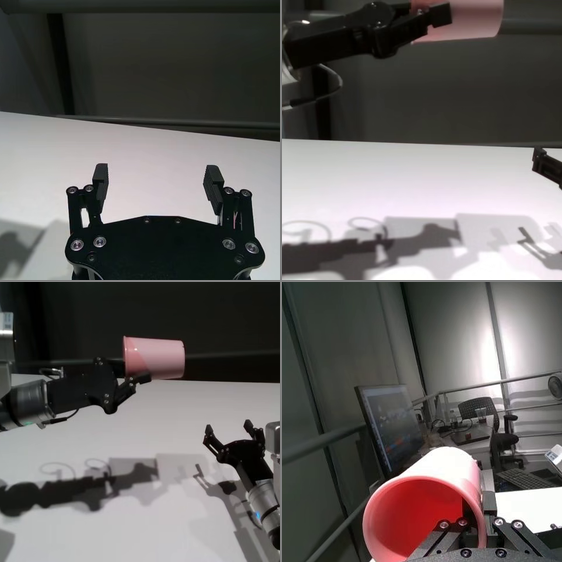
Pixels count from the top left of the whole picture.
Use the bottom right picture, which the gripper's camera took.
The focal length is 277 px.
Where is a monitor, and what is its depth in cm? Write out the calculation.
Pixel: (389, 429)
Edges: (379, 386), (405, 462)
Size in pixels = √((405 - 379)² + (462 - 386)²) = 80 px
Physical size ≈ 35.6 cm
Depth = focal length × physical size / size in pixels = 277 × 35.6 / 80 = 123.3 cm
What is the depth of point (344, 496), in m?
1.415
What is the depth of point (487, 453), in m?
1.518
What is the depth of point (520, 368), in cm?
311.9
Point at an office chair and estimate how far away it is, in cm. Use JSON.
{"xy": [504, 441], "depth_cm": 297.0}
